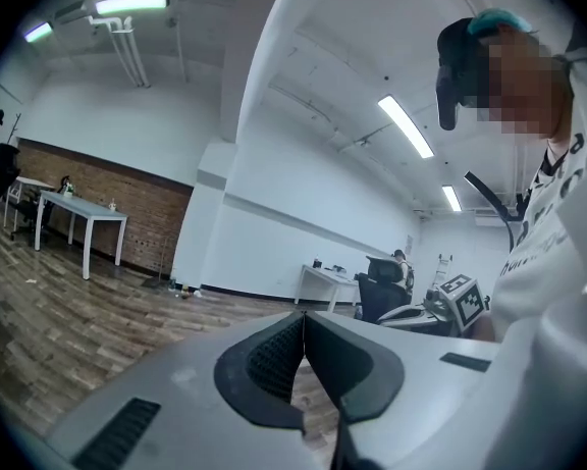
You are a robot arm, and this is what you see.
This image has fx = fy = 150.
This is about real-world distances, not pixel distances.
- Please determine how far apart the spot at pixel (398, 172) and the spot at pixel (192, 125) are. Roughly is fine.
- Around 4.1m
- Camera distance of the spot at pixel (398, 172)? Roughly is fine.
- Around 3.0m
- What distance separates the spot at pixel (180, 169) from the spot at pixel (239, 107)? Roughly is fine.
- Around 1.3m
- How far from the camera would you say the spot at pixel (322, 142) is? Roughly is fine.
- Around 2.6m
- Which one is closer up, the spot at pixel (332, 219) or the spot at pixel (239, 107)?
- The spot at pixel (239, 107)
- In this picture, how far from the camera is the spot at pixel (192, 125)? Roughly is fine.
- Around 1.8m
